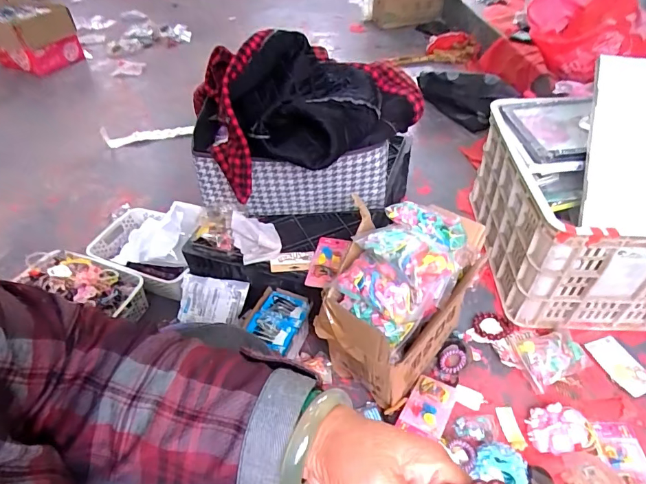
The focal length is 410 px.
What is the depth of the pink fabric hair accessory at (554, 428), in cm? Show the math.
Edge pixels: (526, 428), (589, 428)
Physical size ≈ 11.5 cm
Size in the image = 589 - 526 = 63 px
Depth = focal length * physical size / size in the image = 410 * 11.5 / 63 = 74.8 cm
